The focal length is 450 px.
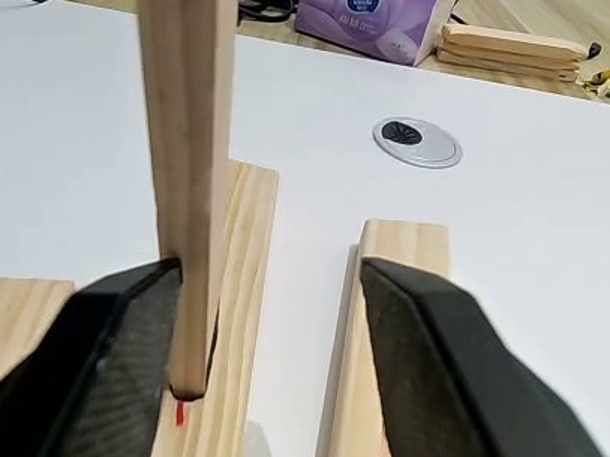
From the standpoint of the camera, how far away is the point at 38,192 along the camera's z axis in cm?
21.0

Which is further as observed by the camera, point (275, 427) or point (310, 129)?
point (310, 129)

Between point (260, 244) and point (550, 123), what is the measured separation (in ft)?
0.98

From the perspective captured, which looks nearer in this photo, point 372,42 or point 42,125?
point 42,125

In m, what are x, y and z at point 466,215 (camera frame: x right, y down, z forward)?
(0.092, -0.007, 0.267)

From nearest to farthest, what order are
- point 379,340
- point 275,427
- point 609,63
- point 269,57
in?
point 379,340, point 275,427, point 269,57, point 609,63

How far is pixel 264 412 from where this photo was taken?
0.16 metres

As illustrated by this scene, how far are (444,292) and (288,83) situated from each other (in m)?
0.29

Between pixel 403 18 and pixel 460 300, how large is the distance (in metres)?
0.38

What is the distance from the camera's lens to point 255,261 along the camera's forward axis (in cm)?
17.3

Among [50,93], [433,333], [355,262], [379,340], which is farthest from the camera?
[50,93]

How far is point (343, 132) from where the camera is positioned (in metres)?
0.31

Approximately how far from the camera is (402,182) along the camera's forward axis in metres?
0.28

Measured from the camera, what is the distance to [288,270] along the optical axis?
0.677 ft

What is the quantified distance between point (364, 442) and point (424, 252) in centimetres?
9.0

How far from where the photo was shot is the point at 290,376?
0.17 meters

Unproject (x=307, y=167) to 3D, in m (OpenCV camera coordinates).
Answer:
(0.001, -0.036, 0.270)

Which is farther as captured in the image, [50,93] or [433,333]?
[50,93]

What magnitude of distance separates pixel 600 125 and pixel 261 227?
34.0 centimetres

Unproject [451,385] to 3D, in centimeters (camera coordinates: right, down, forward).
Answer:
(1.9, 2.1, 6.1)

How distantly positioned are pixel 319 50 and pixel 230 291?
0.33m

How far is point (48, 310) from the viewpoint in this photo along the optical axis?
0.440 ft

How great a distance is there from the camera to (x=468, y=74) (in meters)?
0.44
